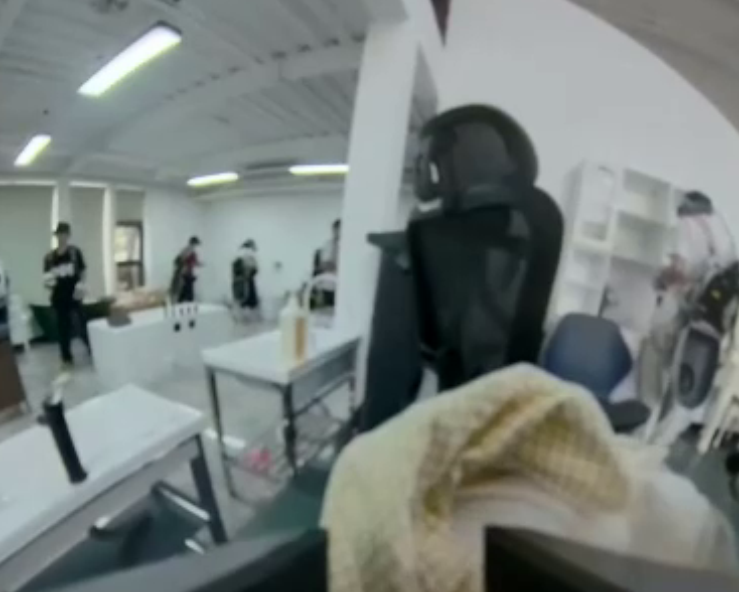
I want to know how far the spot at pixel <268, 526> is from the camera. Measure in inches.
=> 34.7 inches
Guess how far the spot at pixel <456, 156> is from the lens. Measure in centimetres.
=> 56.3 centimetres
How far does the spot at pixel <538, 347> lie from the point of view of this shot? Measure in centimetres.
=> 45.3 centimetres
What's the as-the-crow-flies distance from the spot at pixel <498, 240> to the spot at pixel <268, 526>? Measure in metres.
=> 1.163 metres
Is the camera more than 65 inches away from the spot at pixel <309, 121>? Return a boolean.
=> True
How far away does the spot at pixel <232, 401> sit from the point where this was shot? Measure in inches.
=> 95.5 inches
